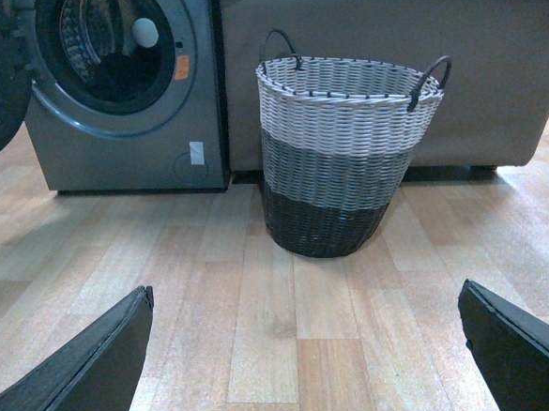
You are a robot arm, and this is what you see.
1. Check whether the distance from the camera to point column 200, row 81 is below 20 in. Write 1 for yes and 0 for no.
0
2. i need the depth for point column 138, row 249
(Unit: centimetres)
96.2 cm
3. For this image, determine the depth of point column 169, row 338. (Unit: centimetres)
71.8 cm
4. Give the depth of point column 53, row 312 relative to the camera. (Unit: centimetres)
78.0 cm
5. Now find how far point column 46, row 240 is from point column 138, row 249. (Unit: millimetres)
266 mm
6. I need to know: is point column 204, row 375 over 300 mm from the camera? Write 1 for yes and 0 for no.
1
